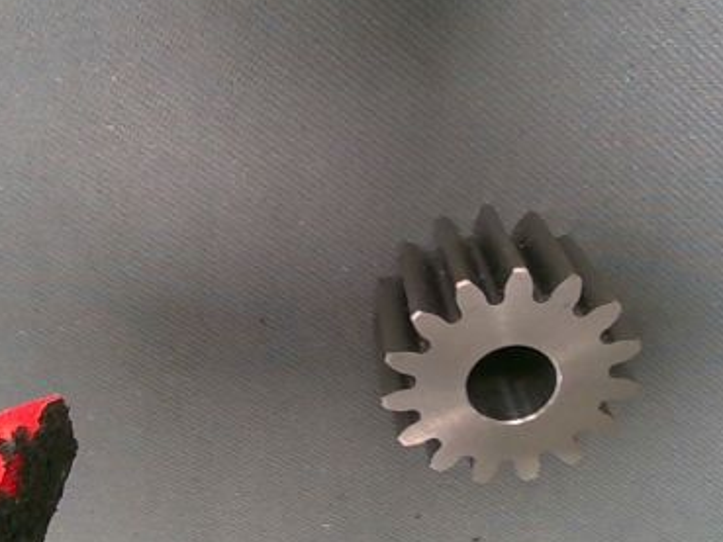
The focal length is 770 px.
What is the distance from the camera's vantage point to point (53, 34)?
0.119 meters

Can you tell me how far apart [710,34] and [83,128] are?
4.13 inches

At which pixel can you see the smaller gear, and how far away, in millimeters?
[506, 374], 132 millimeters

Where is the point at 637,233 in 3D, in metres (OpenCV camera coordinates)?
(0.051, -0.007, 0.142)

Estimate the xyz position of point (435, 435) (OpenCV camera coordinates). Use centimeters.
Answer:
(1.2, 2.7, 12.8)

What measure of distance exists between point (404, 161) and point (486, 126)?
15mm

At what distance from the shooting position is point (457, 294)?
117 millimetres

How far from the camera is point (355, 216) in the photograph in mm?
137

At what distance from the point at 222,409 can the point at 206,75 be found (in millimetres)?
67

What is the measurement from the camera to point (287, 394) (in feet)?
0.503

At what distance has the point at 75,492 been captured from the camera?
16.3 cm

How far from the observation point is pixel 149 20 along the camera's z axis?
0.119 m

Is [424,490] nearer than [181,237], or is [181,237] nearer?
[181,237]

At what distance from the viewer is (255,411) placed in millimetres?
155

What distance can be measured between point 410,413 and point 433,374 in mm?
11

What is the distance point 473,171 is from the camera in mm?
134

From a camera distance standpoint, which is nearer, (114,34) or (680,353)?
(114,34)
